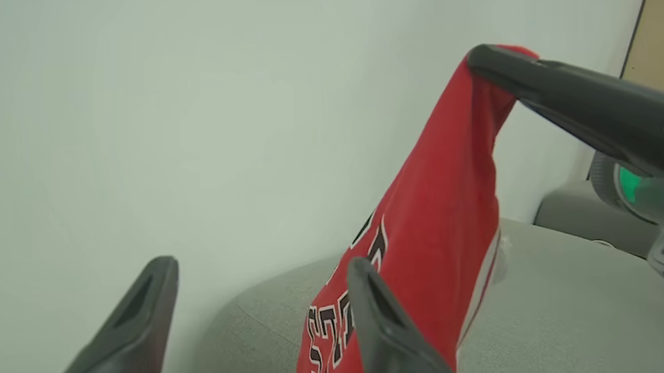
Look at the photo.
[INFO] closer: the point at (248, 6) or the point at (33, 263): point at (33, 263)
[INFO] the point at (296, 92) depth beyond the point at (653, 168) (m): 0.491
[INFO] the point at (7, 294) depth from viewpoint (m): 0.383
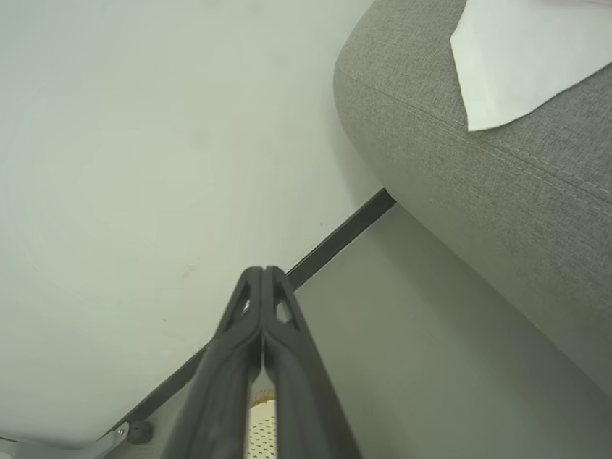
[INFO] closer: the point at (185, 72) or the point at (500, 269): point at (500, 269)
[INFO] the point at (246, 260) depth beyond the point at (263, 52) (m): 0.177
[INFO] the point at (123, 315) depth from viewpoint (m): 0.660
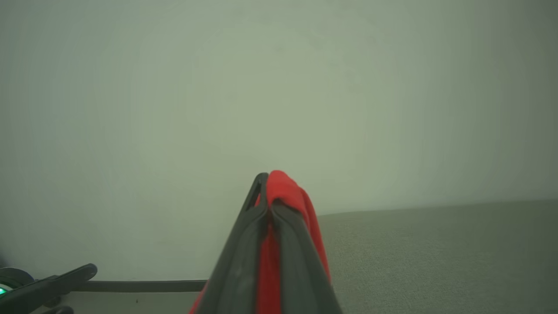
[INFO] closer: the point at (130, 148) or the point at (210, 41): point at (210, 41)
[INFO] the point at (262, 12) depth from viewpoint (m): 0.422
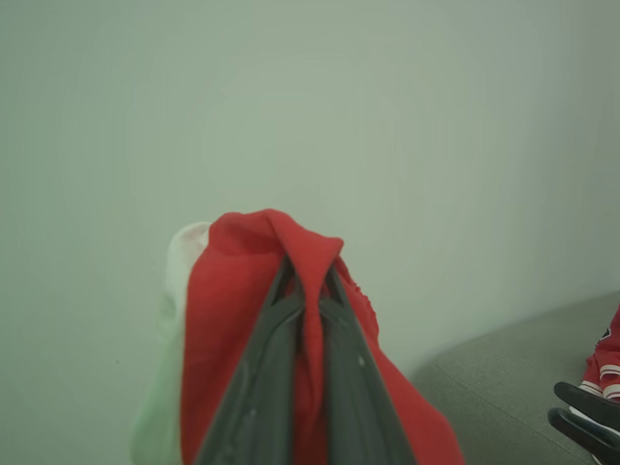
[INFO] closer: the point at (120, 272) or the point at (605, 63): point at (120, 272)
[INFO] the point at (485, 432) depth from viewpoint (m): 0.489
